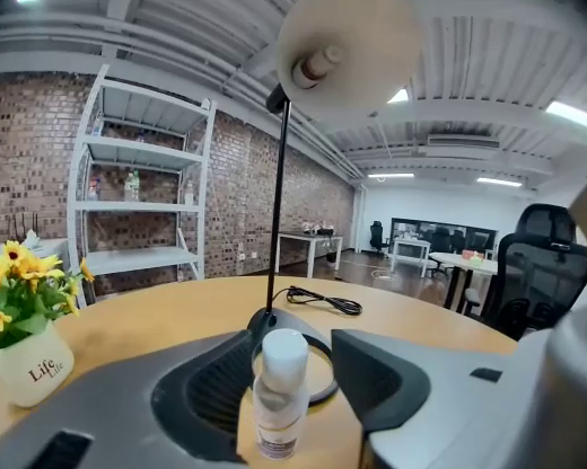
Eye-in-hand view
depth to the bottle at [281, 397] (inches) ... 3
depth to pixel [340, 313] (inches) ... 15
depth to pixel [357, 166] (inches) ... 195
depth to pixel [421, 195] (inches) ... 175
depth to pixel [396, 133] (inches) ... 118
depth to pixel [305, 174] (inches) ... 139
